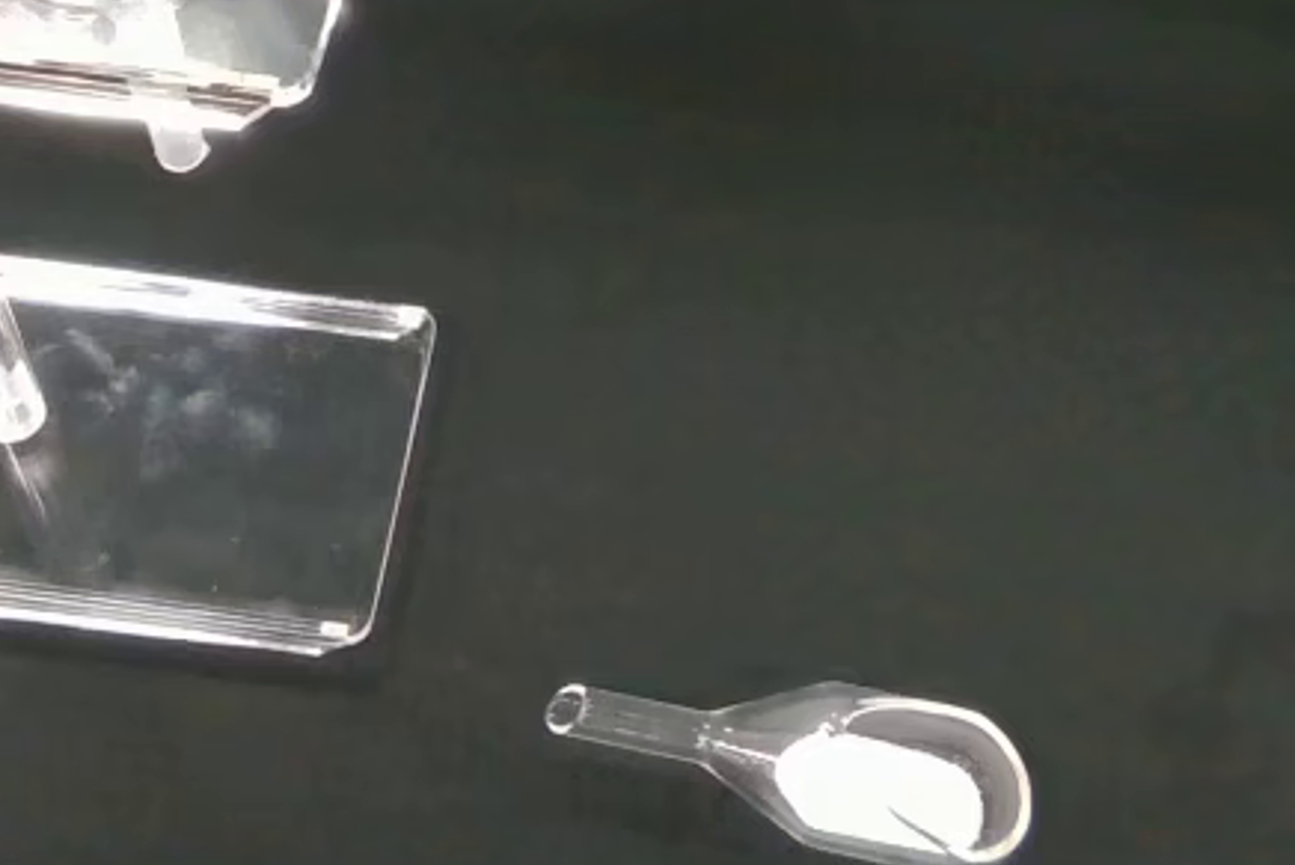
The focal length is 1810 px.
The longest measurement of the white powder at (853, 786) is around 4.5cm.
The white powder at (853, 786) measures 2.0cm across.
